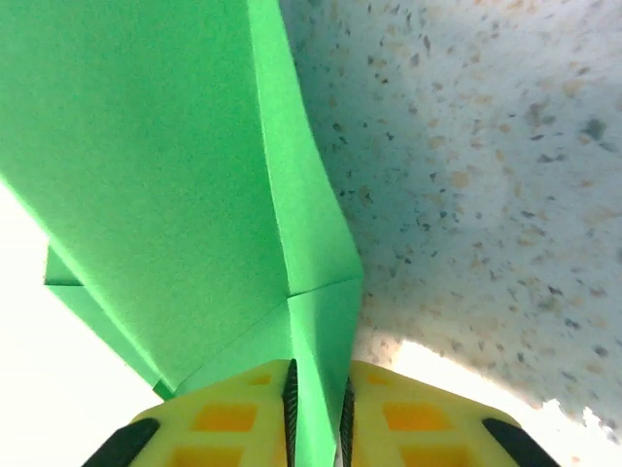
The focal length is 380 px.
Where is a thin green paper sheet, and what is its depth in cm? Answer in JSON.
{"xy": [160, 153], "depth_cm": 8.1}
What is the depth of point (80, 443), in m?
0.222
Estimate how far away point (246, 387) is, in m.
0.075
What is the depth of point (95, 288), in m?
0.085
